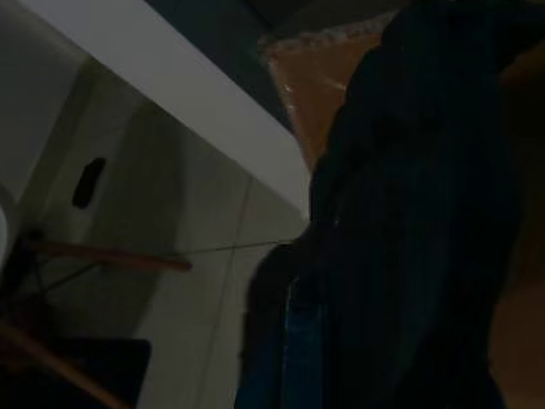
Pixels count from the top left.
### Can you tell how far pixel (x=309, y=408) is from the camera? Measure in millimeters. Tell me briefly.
The camera sees pixel (x=309, y=408) at a depth of 72 mm.

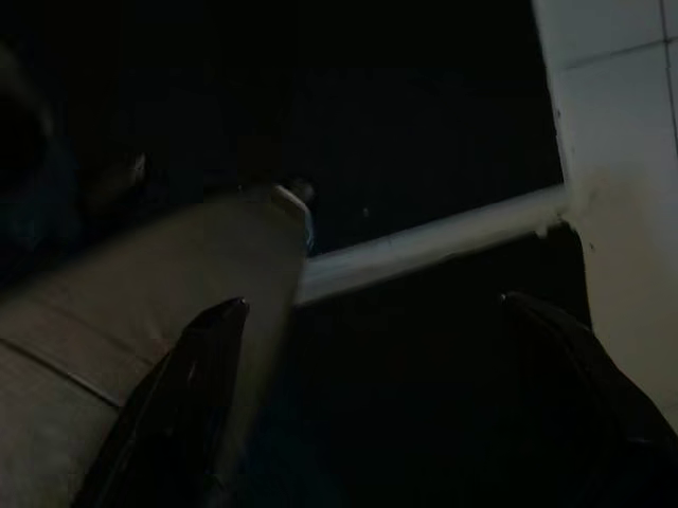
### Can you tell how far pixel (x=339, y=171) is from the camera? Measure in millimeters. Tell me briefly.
The camera sees pixel (x=339, y=171) at a depth of 602 mm.

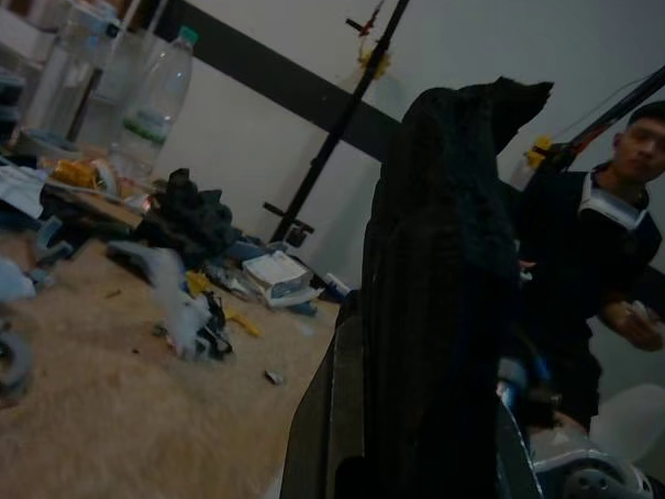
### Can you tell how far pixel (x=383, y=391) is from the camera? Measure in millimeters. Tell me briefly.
The camera sees pixel (x=383, y=391) at a depth of 64 mm.

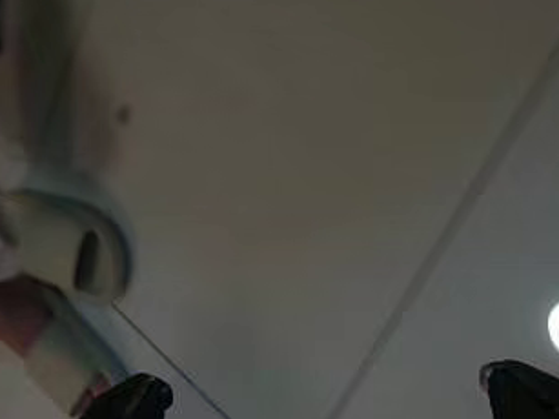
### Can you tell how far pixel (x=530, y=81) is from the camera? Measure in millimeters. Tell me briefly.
The camera sees pixel (x=530, y=81) at a depth of 769 mm.

